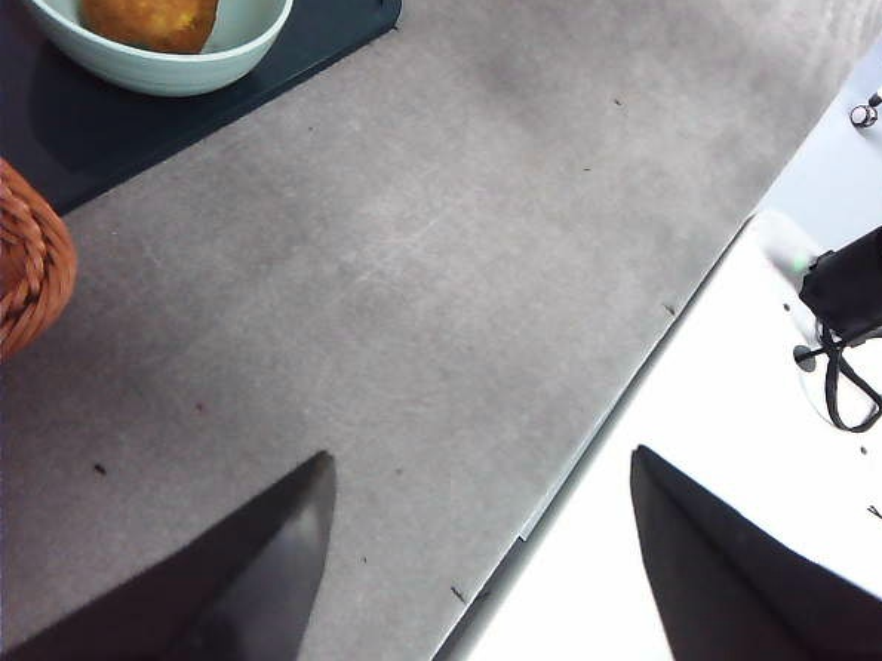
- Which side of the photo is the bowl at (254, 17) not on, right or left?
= right
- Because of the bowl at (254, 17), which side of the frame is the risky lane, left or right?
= left
